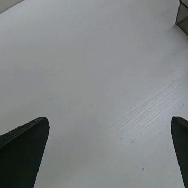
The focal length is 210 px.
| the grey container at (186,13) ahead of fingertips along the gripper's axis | 29.7 centimeters |
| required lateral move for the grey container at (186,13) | Right |
